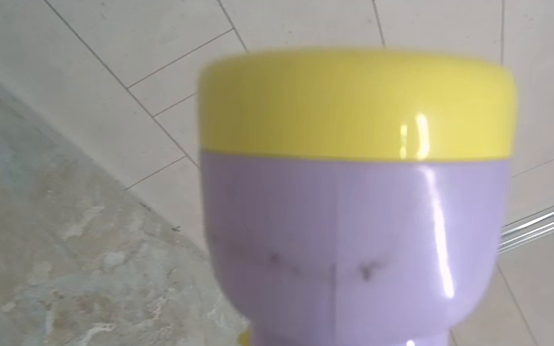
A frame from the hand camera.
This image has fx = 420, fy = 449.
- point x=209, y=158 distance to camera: 69 mm
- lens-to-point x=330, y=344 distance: 58 mm
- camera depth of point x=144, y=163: 525 mm
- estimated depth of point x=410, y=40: 464 mm
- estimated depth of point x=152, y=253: 486 mm
